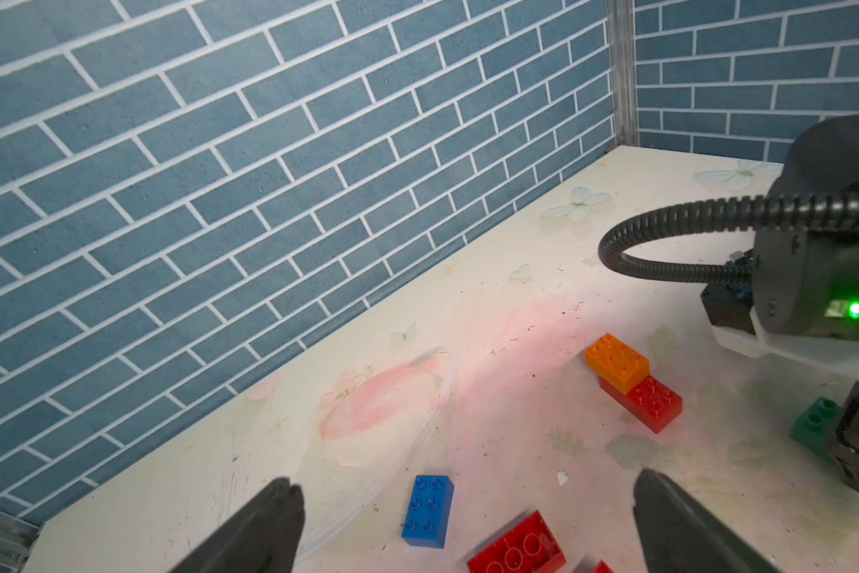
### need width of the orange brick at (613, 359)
It measures about 1.4 inches.

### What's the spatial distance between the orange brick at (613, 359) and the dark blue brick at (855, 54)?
I get 19.2 inches.

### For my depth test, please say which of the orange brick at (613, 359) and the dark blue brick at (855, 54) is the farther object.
The dark blue brick is further away.

